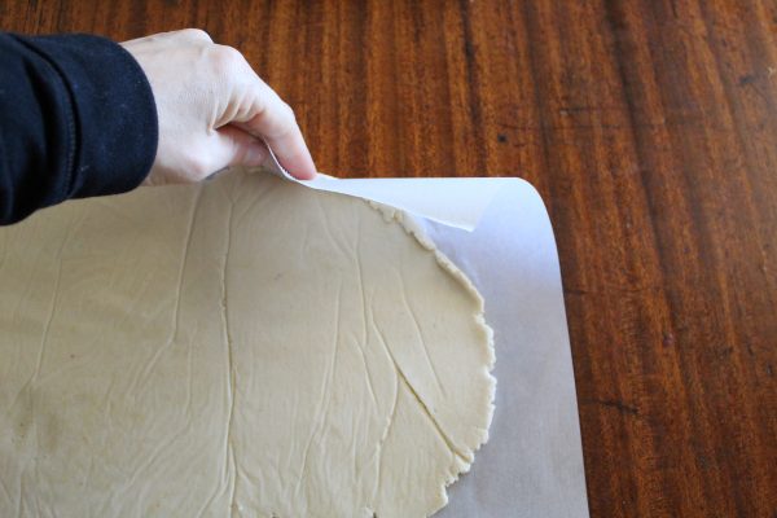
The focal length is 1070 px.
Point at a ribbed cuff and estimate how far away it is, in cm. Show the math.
Location: (104, 113)
Edges: (83, 35), (124, 191)
Size in the image = √((124 − 83)² + (191 − 35)²) = 161 px
Physical size ≈ 9.5 cm
Distance = focal length × physical size / size in the image = 1070 × 9.5 / 161 = 63.1 cm
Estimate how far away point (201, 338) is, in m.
0.803
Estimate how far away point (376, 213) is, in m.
0.857
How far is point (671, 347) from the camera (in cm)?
83.7
